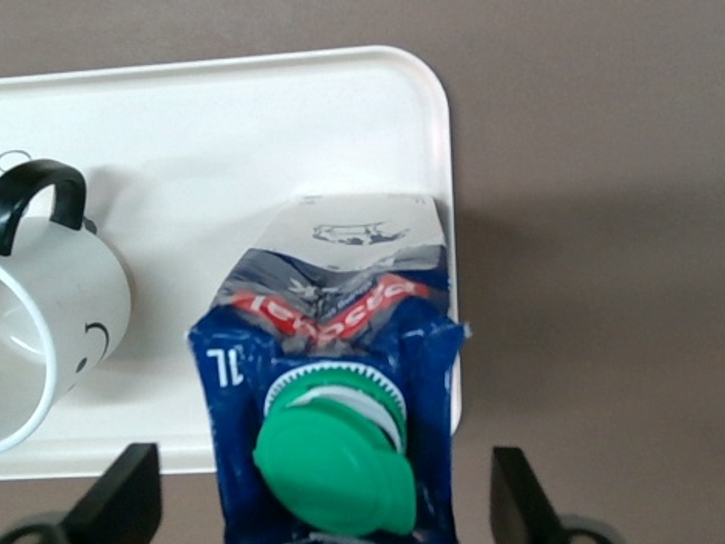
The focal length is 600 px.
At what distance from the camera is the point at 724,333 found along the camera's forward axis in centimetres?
31.3

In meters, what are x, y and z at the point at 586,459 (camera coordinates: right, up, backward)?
(0.125, -0.104, -0.335)

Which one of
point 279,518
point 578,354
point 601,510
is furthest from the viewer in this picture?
point 601,510

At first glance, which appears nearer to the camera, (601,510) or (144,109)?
(144,109)

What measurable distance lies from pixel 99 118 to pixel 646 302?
297 millimetres

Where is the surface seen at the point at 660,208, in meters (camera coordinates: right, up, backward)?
(0.151, 0.032, -0.298)

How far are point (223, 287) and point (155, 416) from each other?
21.5cm

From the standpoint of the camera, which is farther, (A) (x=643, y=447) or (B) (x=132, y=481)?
(A) (x=643, y=447)

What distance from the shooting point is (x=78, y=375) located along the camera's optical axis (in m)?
0.273

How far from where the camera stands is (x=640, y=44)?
279 millimetres

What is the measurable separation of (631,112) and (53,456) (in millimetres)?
368

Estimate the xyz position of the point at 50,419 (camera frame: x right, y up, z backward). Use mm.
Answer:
(-179, -84, -347)

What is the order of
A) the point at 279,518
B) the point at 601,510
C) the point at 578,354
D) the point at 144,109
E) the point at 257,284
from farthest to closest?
the point at 601,510 > the point at 578,354 > the point at 144,109 > the point at 257,284 > the point at 279,518

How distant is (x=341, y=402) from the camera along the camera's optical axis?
0.404 feet

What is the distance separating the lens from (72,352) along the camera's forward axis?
260mm

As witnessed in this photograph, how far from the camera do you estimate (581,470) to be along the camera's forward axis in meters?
0.337

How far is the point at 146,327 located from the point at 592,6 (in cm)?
27.9

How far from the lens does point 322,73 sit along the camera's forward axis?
0.287 metres

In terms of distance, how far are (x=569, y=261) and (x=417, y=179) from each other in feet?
0.294

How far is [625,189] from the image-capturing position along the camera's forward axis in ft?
0.973

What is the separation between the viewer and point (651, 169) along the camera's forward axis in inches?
11.55

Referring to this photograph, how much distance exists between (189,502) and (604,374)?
0.812ft
